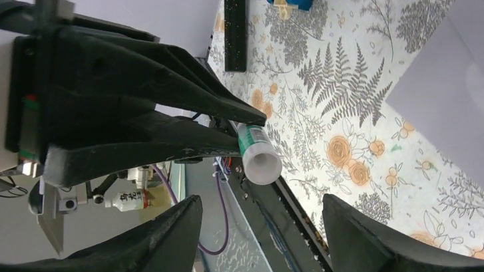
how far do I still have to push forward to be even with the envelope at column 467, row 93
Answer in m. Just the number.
0.12
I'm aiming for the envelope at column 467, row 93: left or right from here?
right
